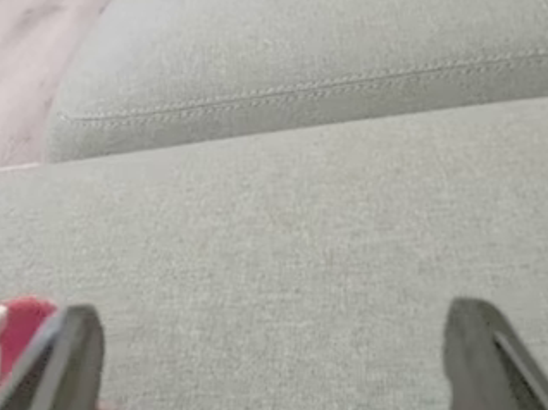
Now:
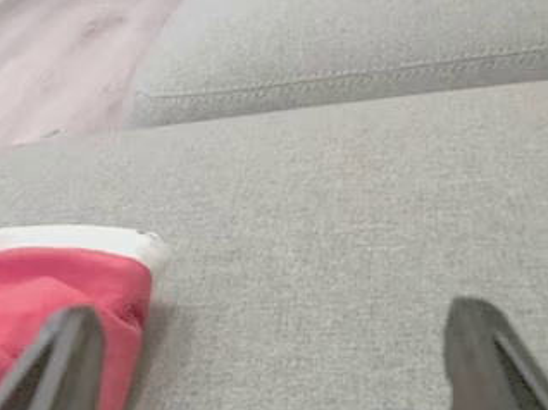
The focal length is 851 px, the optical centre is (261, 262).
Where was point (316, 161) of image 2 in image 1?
[227, 213]
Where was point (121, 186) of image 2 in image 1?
[25, 246]
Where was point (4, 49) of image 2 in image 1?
out of view
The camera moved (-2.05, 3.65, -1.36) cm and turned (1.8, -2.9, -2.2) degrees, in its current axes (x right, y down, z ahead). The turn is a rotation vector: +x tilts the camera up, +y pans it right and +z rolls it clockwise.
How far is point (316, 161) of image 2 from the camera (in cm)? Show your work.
Same point in image 1: (227, 213)
Lens distortion: small
Without the rotation = (227, 213) rotated by (-1.8, 2.9, 2.2) degrees = (271, 239)
Shift in y = 239 - 161 = 78 px
Pixels from centre = 239 - 262 = -23 px
Depth = (focal length · move down - pixels from centre · move ahead) / shift = (851 · 3.65 - (-23) · (-1.36)) / 78 = (3106.15 - 31.28) / 78 = 3074.87 / 78 = 39.4 cm
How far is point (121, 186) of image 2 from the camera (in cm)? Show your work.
Same point in image 1: (25, 246)
Lens distortion: small
Without the rotation = (25, 246) rotated by (-1.8, 2.9, 2.2) degrees = (71, 265)
Shift in y = 265 - 186 = 79 px
Pixels from centre = 265 - 262 = 3 px
Depth = (focal length · move down - pixels from centre · move ahead) / shift = (851 · 3.65 - 3 · (-1.36)) / 79 = (3106.15 - (-4.08)) / 79 = 3110.23 / 79 = 39.4 cm
